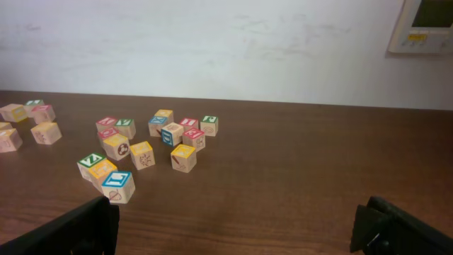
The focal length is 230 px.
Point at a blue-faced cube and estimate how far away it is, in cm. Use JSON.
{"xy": [118, 185], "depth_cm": 29.9}
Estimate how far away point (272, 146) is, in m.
0.43
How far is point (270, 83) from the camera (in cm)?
59.9
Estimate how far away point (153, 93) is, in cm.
63.9
